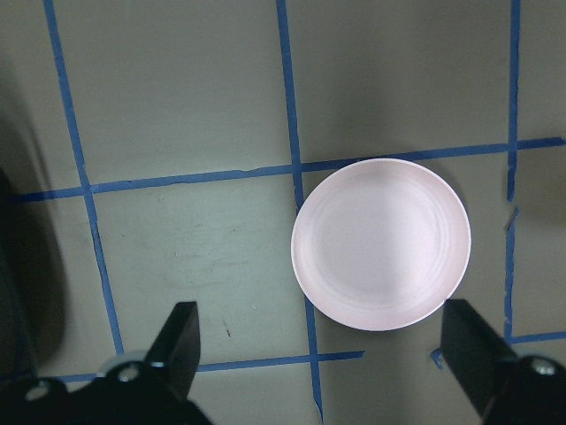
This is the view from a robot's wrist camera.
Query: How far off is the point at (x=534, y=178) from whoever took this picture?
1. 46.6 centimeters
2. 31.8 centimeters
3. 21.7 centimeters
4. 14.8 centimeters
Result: 1
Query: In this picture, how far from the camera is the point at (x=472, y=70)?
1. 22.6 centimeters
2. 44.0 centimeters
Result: 2
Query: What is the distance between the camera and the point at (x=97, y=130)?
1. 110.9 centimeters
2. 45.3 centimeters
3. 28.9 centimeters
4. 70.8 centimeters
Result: 2
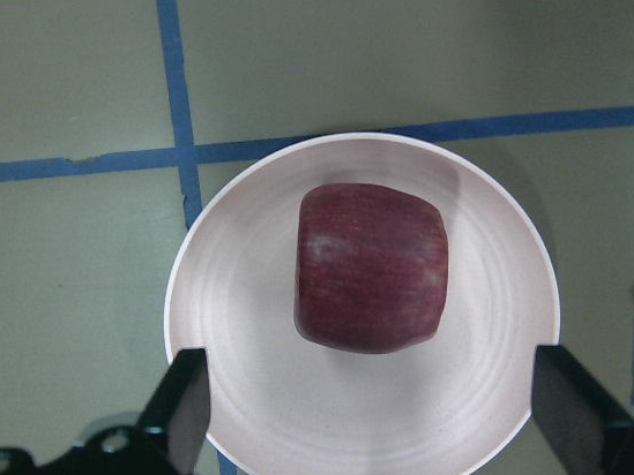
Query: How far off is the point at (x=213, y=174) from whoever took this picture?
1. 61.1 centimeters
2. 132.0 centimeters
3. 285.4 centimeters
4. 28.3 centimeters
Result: 4
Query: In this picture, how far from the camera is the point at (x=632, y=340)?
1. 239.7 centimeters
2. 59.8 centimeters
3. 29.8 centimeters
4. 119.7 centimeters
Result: 3
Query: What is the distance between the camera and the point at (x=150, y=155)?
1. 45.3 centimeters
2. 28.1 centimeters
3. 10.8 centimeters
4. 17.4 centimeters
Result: 2
